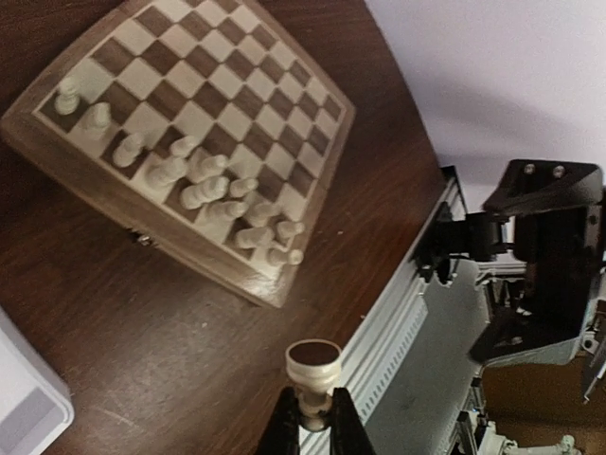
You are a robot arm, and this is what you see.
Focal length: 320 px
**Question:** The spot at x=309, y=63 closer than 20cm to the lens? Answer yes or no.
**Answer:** No

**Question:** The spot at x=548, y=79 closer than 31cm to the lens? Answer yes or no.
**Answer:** No

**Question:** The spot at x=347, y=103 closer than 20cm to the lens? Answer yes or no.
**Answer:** No

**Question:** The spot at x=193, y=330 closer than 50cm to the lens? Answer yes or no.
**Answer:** Yes

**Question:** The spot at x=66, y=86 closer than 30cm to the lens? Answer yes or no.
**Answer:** Yes

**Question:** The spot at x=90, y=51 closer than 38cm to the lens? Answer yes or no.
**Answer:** Yes

